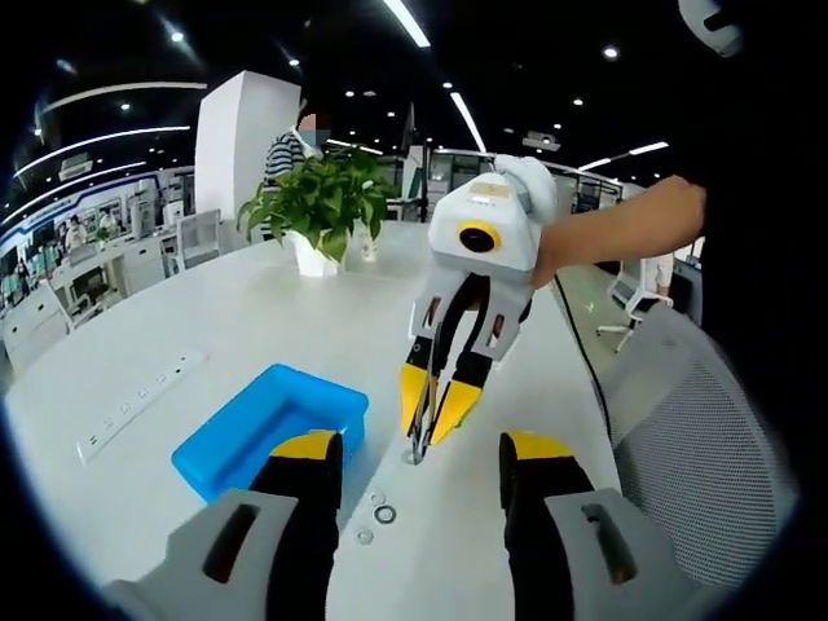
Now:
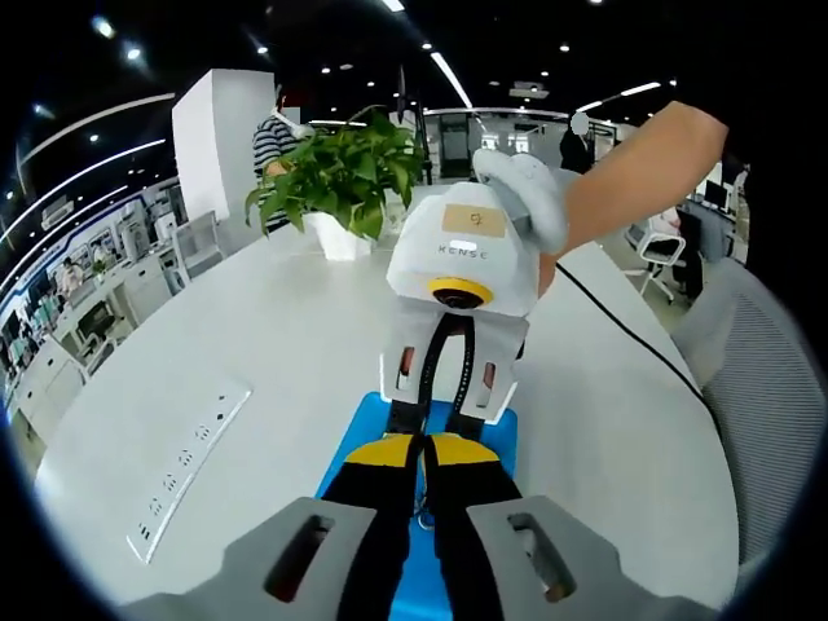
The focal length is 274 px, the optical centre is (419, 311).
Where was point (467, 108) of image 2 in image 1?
[481, 151]
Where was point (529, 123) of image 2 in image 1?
hidden
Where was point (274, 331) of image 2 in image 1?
[238, 321]
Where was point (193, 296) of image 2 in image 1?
[181, 283]
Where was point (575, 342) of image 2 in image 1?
hidden
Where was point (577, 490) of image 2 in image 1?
[421, 487]
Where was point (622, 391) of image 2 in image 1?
[508, 418]
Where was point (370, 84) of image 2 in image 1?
[390, 114]
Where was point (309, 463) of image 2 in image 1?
hidden
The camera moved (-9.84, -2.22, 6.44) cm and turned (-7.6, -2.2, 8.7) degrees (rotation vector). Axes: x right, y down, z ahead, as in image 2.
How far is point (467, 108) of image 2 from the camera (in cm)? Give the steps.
In image 1: (481, 151)
Lens distortion: too large to triangulate
Depth by eye ≈ 461.9 cm
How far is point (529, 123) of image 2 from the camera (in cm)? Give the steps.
In image 1: hidden, so can't triangulate
Depth by eye ≈ 450.1 cm
